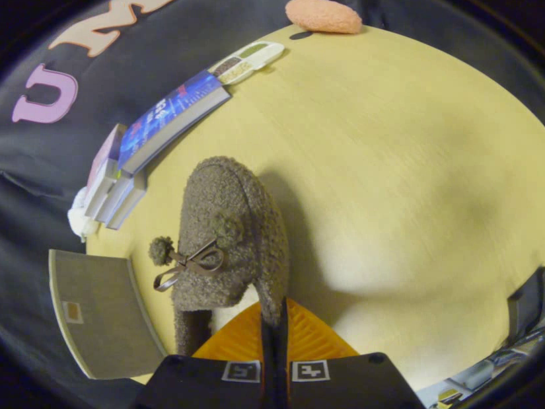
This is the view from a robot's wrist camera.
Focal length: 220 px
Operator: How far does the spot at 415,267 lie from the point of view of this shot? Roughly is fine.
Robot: Maybe 14 centimetres.
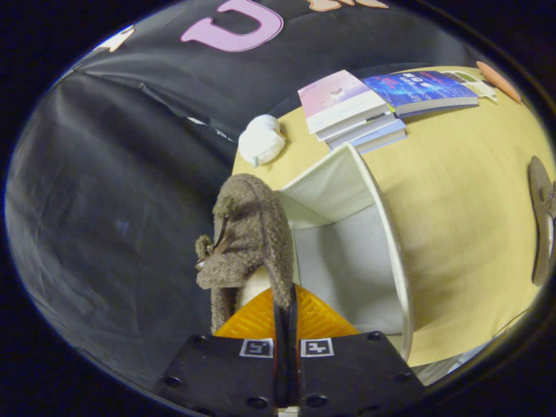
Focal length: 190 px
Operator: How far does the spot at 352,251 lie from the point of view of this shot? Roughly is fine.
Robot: Maybe 27 centimetres.
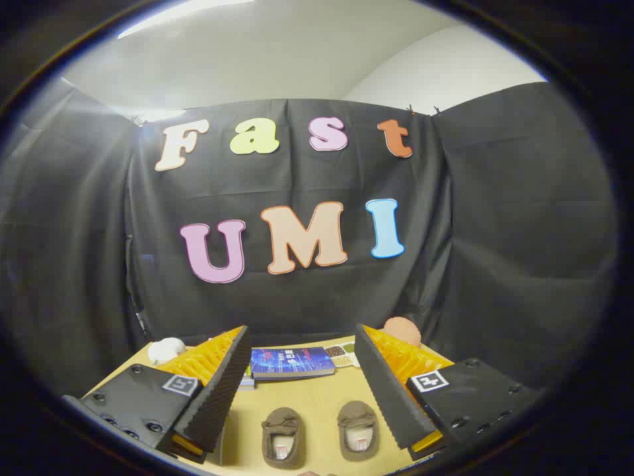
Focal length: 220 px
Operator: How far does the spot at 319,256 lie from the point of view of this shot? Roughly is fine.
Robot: Maybe 94 centimetres.
